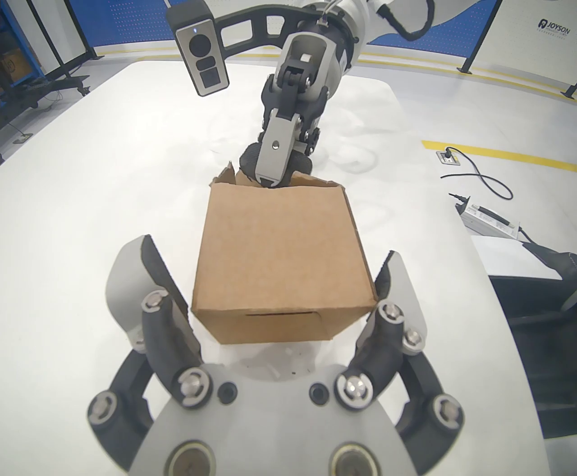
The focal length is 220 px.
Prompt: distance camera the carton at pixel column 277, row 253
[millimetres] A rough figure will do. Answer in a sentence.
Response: The distance from the camera to the carton at pixel column 277, row 253 comes out to 103 mm.

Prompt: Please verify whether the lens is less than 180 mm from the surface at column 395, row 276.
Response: Yes.

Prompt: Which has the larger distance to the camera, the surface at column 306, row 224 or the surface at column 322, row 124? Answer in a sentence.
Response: Of the surface at column 306, row 224 and the surface at column 322, row 124, the one farther from the camera is the surface at column 322, row 124.

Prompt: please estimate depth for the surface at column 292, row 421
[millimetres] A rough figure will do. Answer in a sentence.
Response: As far as I can tell, the surface at column 292, row 421 is 52 mm from the camera.

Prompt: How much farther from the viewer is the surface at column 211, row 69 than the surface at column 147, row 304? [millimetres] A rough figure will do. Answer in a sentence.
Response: The camera's distance to the surface at column 211, row 69 is greater than its distance to the surface at column 147, row 304 by 114 mm.

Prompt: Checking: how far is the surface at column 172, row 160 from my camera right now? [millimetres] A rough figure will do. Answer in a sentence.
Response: In this image, the depth of the surface at column 172, row 160 is roughly 273 mm.

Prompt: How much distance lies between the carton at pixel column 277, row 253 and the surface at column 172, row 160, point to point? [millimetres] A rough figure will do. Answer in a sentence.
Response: Taking depth into account, the carton at pixel column 277, row 253 and the surface at column 172, row 160 are 242 mm apart.

